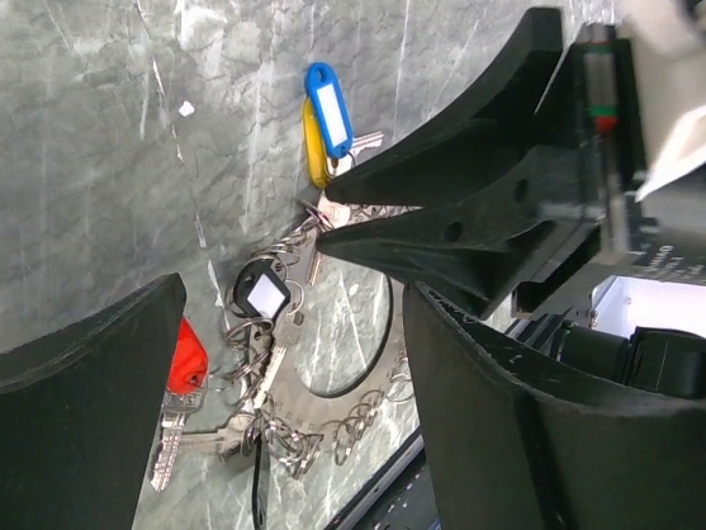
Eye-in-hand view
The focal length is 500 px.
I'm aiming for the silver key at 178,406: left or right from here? Left.
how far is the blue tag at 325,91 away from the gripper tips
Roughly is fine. ~13 cm.
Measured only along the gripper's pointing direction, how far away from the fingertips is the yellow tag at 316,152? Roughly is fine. ~11 cm.
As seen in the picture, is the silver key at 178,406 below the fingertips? Yes.
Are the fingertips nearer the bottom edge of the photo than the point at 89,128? Yes.
